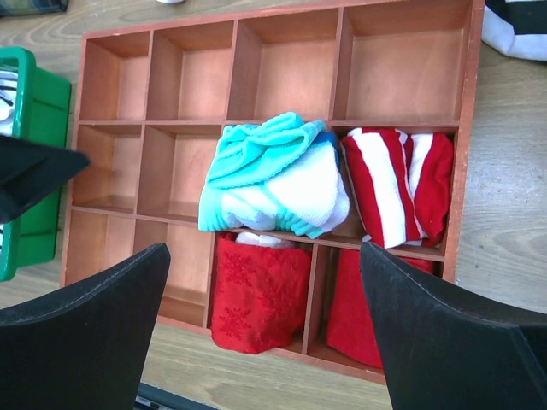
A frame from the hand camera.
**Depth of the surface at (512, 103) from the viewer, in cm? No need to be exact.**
The depth is 23 centimetres.

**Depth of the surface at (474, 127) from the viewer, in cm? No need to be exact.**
The depth is 24 centimetres.

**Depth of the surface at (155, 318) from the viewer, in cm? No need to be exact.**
The depth is 13 centimetres.

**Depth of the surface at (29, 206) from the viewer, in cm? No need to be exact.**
The depth is 24 centimetres.

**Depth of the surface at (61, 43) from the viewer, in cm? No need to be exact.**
The depth is 41 centimetres.

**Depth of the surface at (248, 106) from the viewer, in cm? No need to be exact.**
The depth is 30 centimetres.

